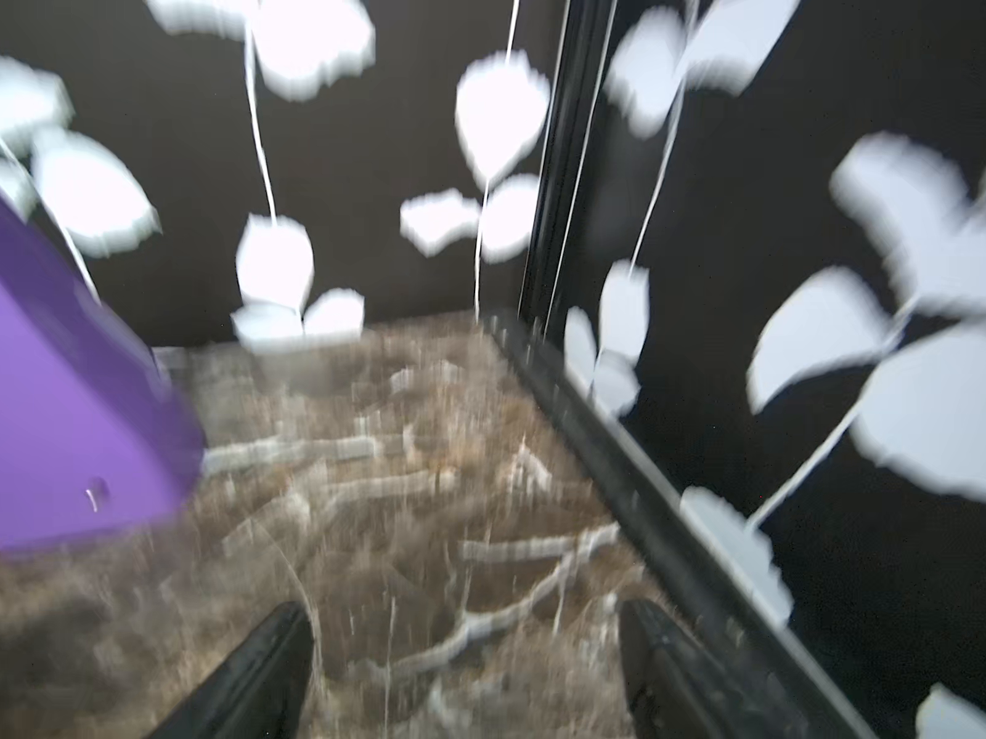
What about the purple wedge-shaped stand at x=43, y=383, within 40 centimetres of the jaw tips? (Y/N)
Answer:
Y
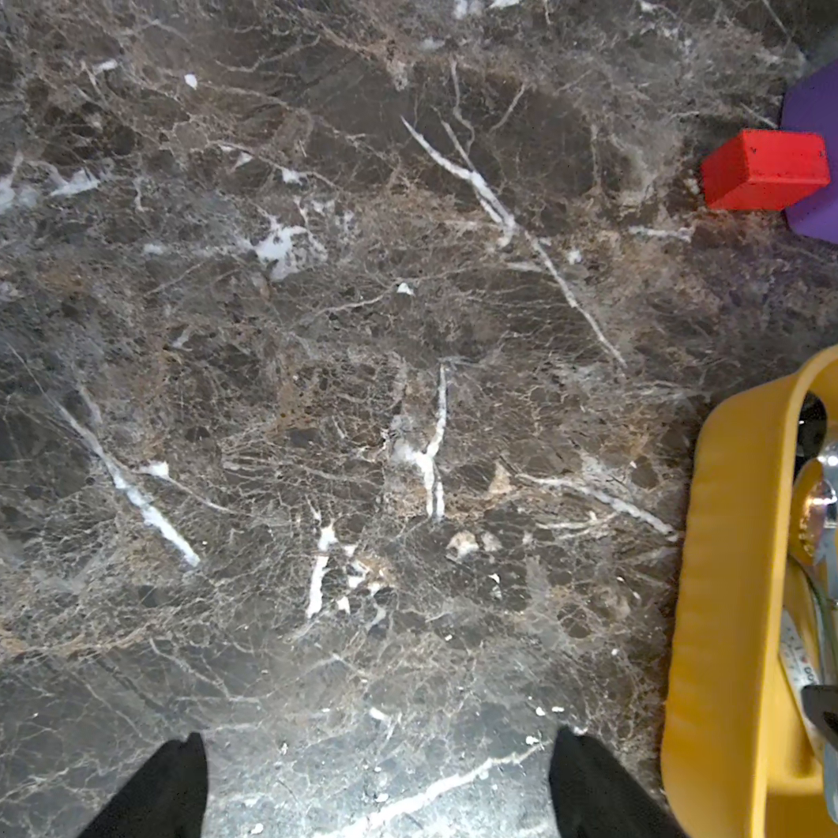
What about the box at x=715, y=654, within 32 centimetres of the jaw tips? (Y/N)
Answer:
Y
